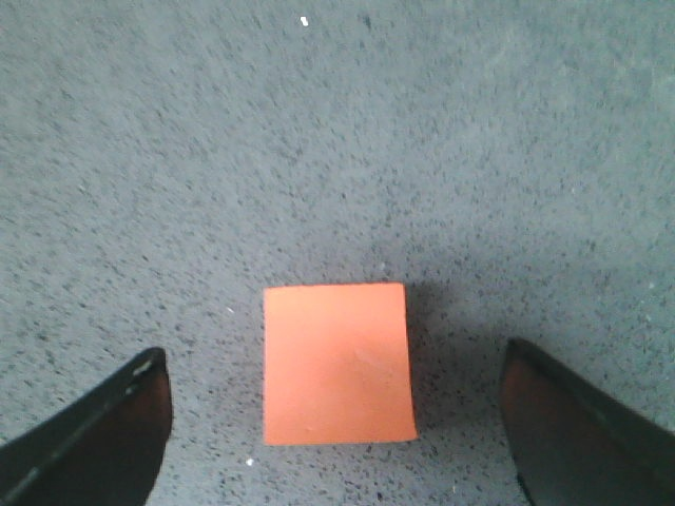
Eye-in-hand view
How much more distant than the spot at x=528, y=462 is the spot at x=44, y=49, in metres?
0.233 meters
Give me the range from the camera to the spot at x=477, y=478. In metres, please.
0.250 meters
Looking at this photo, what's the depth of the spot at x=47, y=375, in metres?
0.262 meters
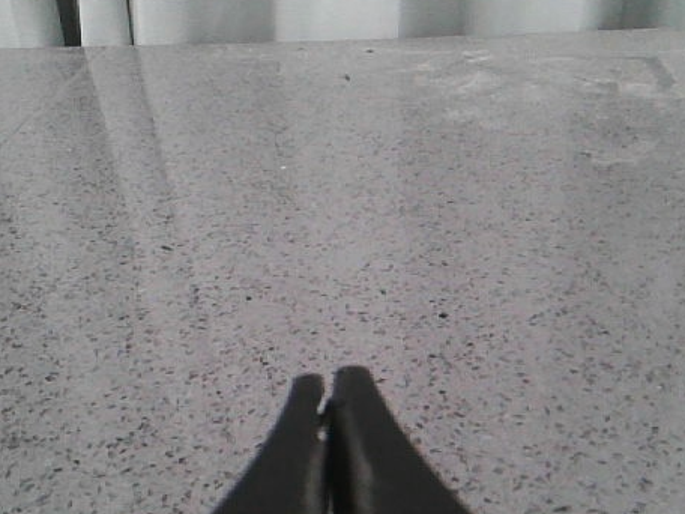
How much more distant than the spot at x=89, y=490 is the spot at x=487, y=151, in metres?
0.203 meters
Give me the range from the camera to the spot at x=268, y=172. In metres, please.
0.392 meters
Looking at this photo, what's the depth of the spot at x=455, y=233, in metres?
0.328 meters
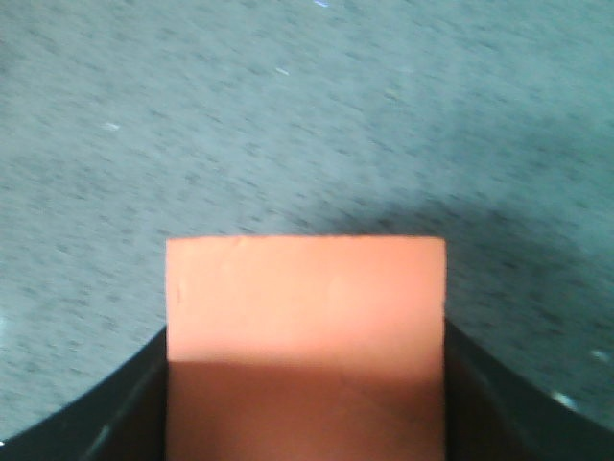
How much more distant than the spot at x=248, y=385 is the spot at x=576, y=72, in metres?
0.108 meters
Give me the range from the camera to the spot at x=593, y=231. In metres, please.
0.191 meters
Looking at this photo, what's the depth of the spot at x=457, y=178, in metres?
0.205 meters
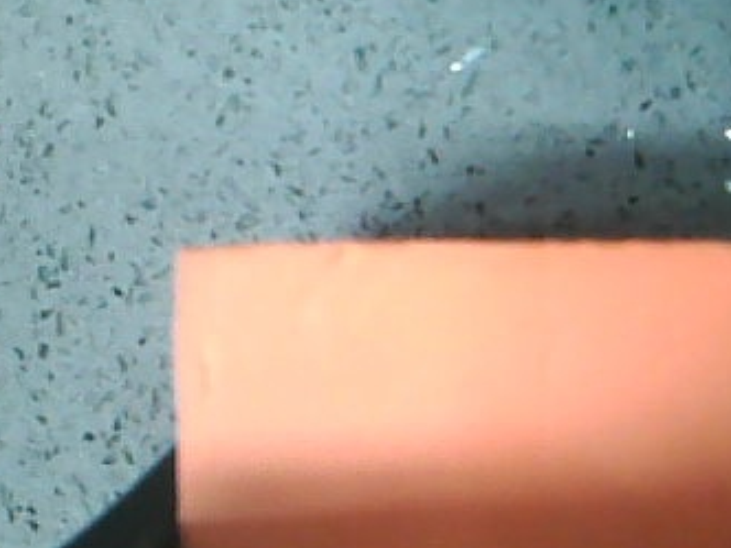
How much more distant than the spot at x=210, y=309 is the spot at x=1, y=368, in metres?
0.090 meters
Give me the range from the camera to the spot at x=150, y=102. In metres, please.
0.187 meters
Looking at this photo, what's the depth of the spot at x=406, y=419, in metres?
0.099 meters
